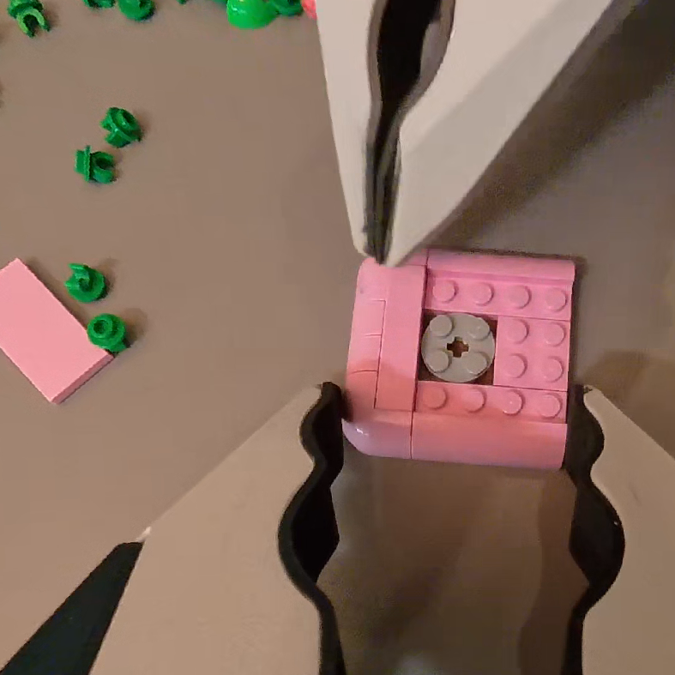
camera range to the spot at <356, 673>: 13 cm.
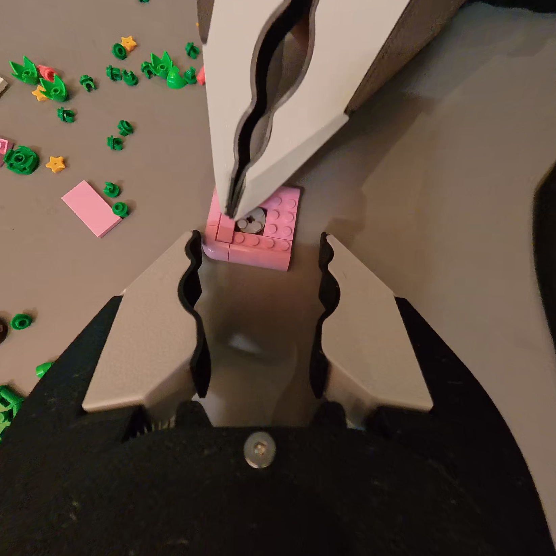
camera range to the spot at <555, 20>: 19 cm.
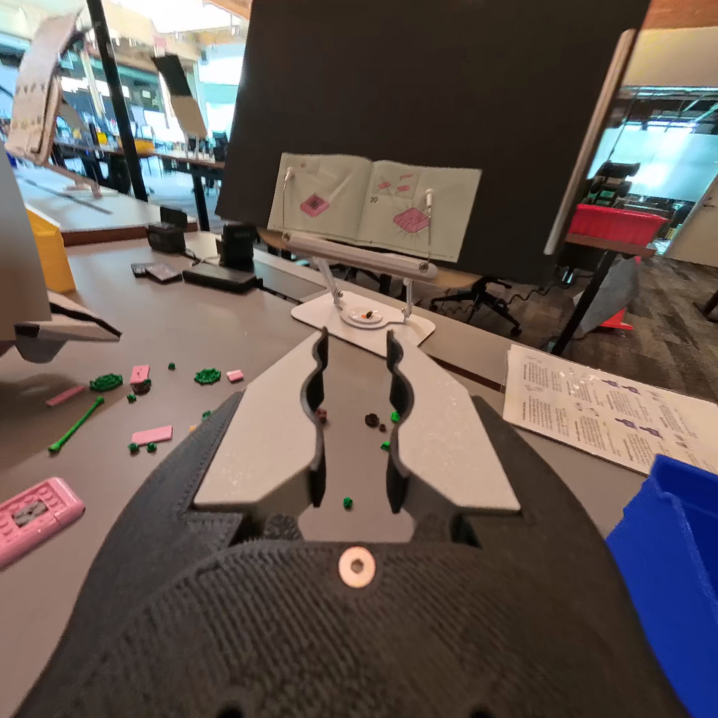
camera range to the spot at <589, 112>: 31 cm.
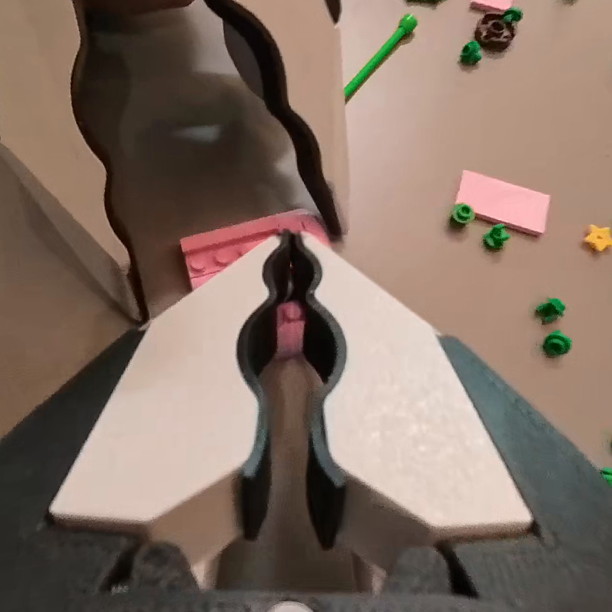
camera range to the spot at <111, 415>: 8 cm.
